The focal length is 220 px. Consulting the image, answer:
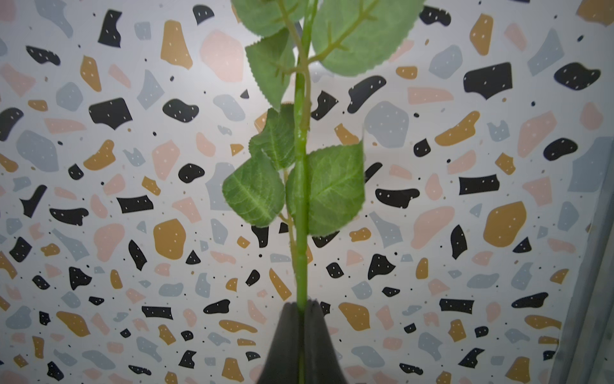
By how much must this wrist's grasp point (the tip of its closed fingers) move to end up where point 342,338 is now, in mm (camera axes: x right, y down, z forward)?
(69, 184, 273)

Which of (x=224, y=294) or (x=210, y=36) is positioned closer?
(x=210, y=36)

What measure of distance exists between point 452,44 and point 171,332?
0.590 m

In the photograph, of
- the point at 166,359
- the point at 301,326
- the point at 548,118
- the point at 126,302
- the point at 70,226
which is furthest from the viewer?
the point at 166,359

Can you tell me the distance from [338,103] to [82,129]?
0.362 metres

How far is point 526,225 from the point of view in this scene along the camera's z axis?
0.306 m

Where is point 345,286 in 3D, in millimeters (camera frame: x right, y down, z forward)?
(69, 144, 346)

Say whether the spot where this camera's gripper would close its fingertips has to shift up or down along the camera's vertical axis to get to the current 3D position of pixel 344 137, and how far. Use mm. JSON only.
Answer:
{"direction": "up", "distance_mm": 119}

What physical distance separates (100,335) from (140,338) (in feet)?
0.245

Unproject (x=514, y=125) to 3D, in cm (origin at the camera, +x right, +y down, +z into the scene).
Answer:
(27.3, -7.8, 27.7)

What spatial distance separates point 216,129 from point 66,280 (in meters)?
0.363

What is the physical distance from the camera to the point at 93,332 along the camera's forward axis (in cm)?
39.0

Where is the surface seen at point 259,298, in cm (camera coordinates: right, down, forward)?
(-7.2, 16.8, 36.0)

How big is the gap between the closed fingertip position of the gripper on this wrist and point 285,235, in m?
0.238

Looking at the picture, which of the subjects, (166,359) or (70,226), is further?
(166,359)

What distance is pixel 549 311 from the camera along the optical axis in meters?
0.334

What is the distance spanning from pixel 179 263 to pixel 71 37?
32.1cm

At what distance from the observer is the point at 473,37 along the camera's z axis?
10.16 inches

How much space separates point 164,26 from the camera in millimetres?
274

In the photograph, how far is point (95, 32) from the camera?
0.912 feet

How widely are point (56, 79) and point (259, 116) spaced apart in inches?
10.97

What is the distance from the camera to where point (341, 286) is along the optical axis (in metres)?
0.346

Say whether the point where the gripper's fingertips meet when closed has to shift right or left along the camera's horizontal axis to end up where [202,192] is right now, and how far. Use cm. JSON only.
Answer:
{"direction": "left", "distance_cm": 15.0}

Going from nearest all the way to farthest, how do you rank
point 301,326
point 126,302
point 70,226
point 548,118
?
point 301,326
point 548,118
point 70,226
point 126,302

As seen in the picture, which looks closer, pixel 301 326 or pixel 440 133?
pixel 301 326

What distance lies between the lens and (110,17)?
274mm

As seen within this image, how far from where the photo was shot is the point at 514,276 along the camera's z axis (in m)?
0.325
